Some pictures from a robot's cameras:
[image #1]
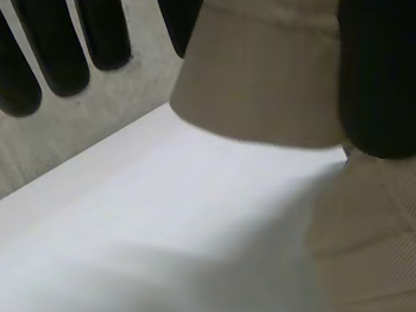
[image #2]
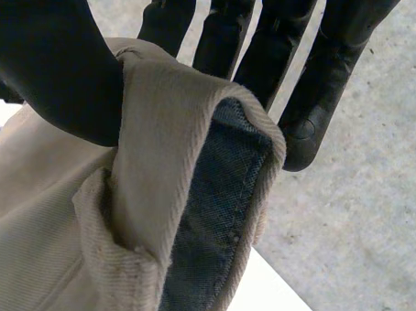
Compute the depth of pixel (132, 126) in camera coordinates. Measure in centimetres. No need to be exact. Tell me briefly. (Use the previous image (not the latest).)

Roughly 59cm from the viewpoint.

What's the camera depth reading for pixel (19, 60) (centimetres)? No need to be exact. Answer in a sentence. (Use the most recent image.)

I'd estimate 7cm.

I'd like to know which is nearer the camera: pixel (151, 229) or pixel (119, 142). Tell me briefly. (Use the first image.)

Pixel (151, 229).

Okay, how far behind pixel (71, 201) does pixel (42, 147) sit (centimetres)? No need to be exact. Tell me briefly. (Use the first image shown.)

Roughly 15cm farther from the camera.

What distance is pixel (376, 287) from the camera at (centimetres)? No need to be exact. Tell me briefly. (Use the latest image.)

67cm, roughly.

